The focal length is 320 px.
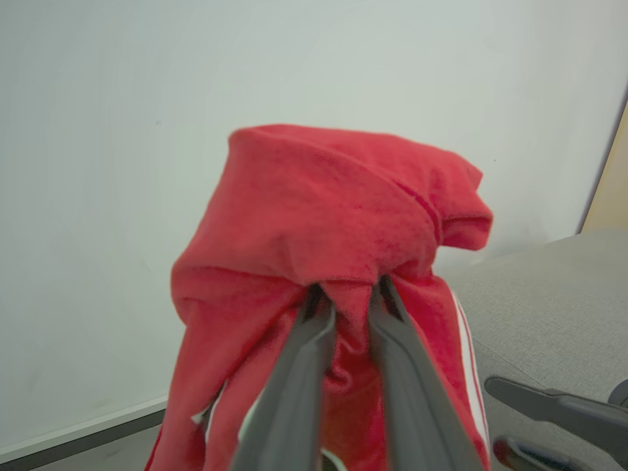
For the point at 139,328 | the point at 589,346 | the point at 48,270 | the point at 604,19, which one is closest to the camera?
the point at 589,346

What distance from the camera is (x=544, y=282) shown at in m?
0.583

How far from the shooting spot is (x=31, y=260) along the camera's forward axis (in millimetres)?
503

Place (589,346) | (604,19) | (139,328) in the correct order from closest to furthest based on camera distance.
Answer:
(589,346) < (139,328) < (604,19)

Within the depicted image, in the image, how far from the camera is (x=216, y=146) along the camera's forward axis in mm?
577

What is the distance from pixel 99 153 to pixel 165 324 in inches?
12.75

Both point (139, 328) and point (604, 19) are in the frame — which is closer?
point (139, 328)

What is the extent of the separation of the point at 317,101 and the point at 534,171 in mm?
910

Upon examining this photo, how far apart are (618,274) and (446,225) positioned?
2.587ft

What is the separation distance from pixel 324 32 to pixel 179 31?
251 millimetres

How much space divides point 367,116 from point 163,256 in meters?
0.496

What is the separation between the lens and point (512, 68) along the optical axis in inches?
33.89

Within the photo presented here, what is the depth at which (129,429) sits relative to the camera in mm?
661

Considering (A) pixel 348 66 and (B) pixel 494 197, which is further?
(B) pixel 494 197

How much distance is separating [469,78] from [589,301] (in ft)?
1.981

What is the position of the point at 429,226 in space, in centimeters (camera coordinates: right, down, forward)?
(3.5, -0.3, 9.3)

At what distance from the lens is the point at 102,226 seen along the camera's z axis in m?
0.535

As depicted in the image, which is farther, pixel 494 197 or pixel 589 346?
pixel 494 197

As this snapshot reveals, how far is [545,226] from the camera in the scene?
1.275 metres

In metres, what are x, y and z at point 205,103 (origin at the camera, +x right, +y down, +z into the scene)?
(-0.176, -0.216, 0.549)

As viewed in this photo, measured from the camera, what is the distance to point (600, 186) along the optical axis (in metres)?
1.339

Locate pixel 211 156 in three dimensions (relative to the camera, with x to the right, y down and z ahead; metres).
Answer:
(-0.175, -0.137, 0.579)

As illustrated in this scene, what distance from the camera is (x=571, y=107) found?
1.072 m
